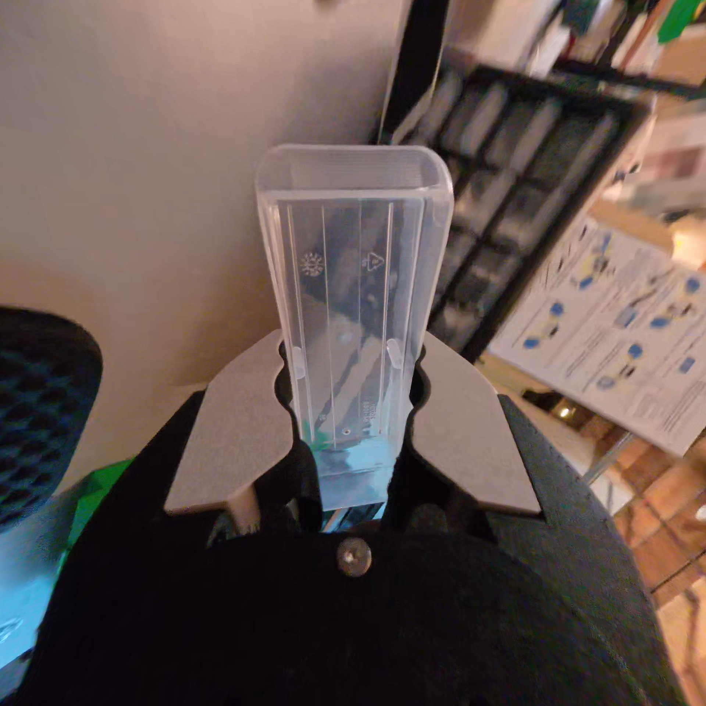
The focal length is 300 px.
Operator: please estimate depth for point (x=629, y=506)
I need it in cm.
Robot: 339.1 cm
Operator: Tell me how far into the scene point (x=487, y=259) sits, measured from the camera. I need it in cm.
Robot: 27.7 cm
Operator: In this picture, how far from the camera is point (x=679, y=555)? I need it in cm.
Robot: 288.1 cm
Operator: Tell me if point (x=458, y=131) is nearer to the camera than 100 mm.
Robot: No
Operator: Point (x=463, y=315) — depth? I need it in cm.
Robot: 28.5 cm
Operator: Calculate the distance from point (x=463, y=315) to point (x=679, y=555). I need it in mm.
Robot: 4490 mm
